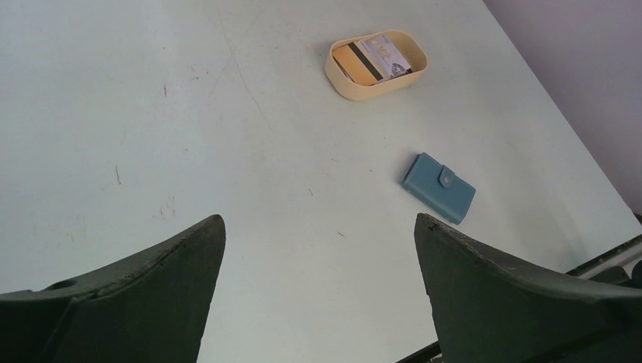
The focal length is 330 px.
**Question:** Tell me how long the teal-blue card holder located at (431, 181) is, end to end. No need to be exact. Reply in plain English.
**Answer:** Measured end to end, the teal-blue card holder located at (431, 181) is approximately 108 mm.

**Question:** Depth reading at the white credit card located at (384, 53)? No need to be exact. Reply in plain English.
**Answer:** In this image, the depth of the white credit card located at (384, 53) is roughly 562 mm.

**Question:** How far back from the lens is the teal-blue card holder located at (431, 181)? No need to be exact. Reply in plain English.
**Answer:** Seen from the camera, the teal-blue card holder located at (431, 181) lies at a depth of 494 mm.

